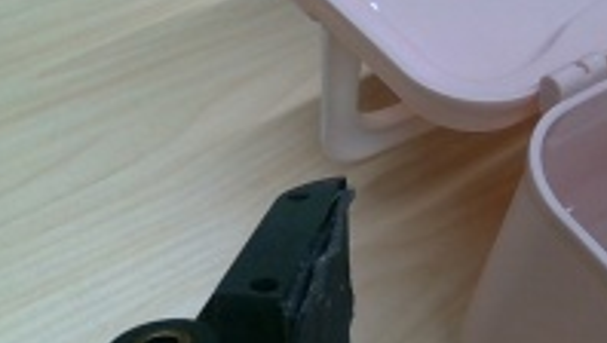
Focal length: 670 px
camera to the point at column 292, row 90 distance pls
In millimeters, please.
roughly 341 mm
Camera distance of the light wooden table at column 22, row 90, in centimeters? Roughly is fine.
roughly 34 cm
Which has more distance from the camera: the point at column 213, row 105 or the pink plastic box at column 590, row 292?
the point at column 213, row 105
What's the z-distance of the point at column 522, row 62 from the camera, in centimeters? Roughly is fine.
roughly 22 cm
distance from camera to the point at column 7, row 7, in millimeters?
roughly 371 mm
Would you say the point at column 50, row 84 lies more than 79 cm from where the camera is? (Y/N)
N
